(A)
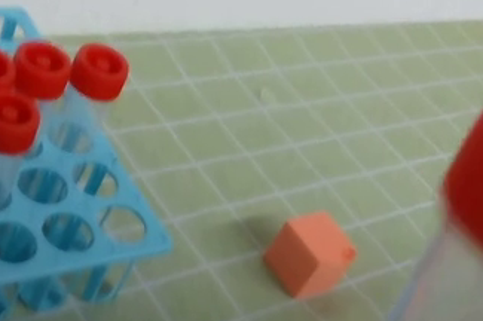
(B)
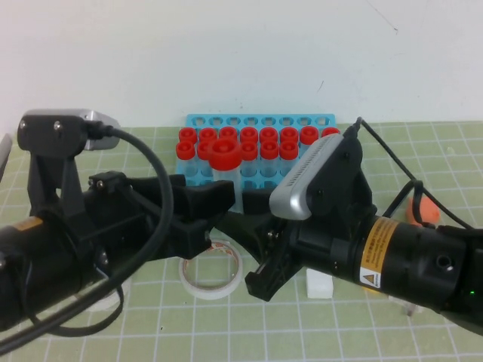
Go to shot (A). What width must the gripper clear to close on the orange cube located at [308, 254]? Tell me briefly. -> Looks like 48 mm.
